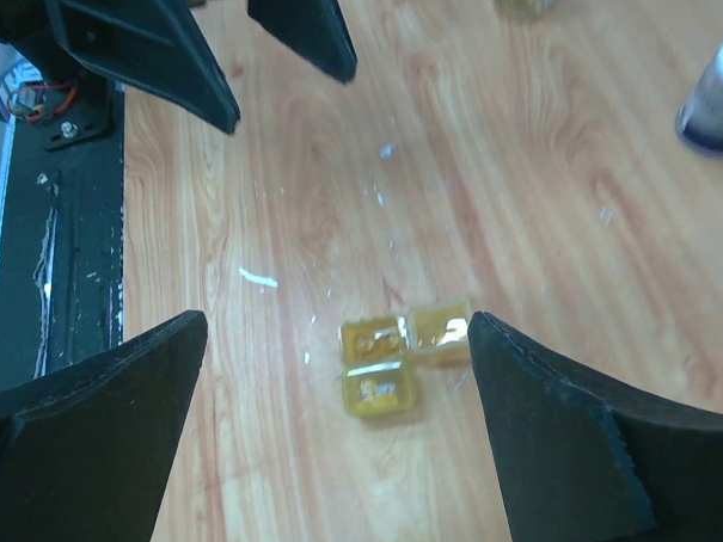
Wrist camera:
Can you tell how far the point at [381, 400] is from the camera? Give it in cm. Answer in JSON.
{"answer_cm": 26.6}
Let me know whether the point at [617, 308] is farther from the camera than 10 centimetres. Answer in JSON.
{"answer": true}
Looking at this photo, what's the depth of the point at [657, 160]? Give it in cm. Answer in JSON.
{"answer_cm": 31.1}
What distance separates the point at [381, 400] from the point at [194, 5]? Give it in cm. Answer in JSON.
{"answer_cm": 22.8}
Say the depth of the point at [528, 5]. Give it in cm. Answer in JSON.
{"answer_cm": 37.0}
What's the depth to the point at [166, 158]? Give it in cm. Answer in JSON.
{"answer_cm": 39.8}
